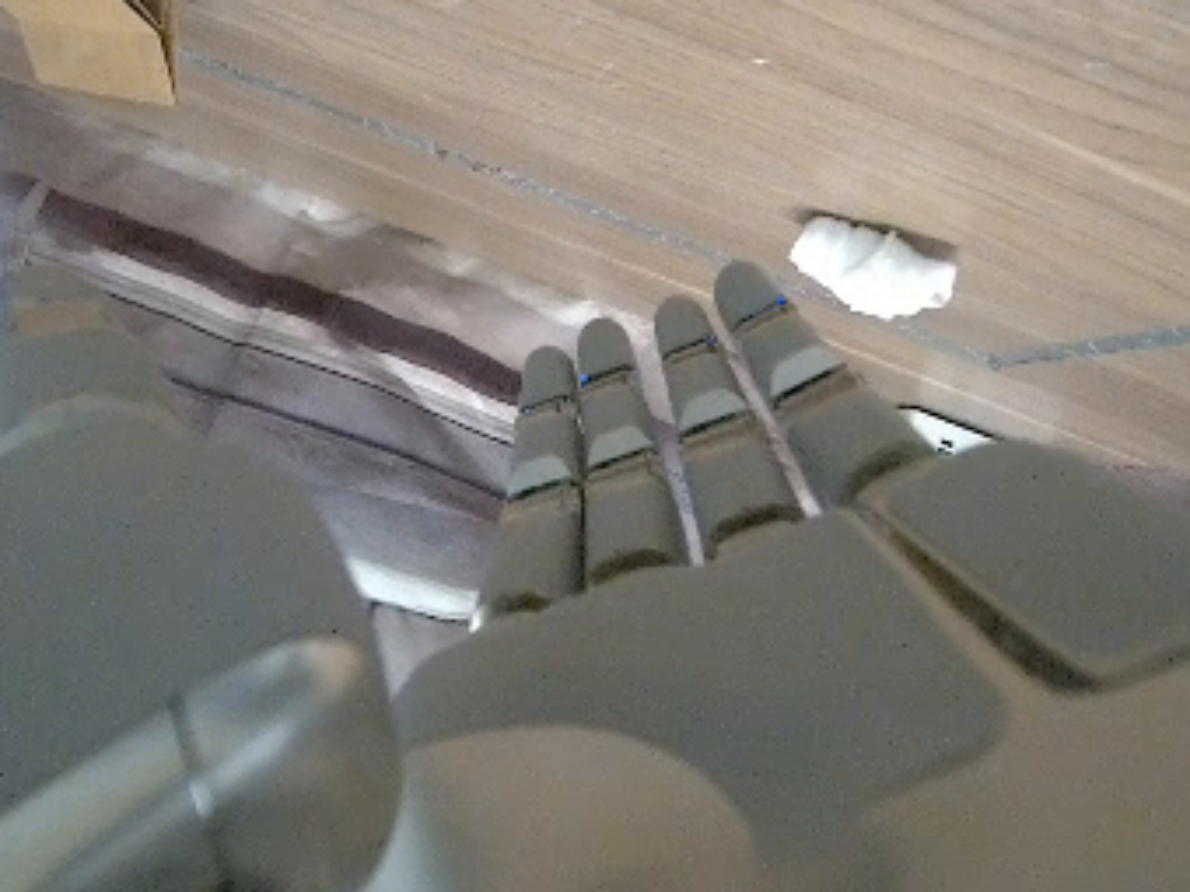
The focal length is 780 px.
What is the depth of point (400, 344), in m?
0.714
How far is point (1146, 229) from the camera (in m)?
0.291
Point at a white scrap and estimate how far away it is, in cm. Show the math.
Location: (880, 274)
Edge pixels: (803, 233), (939, 306)
Size in pixels = √((939 - 803)² + (306 - 233)²) = 154 px
Real size ≈ 7.2 cm
Depth = focal length × real size / size in pixels = 780 × 7.2 / 154 = 36.5 cm
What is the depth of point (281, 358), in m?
0.692
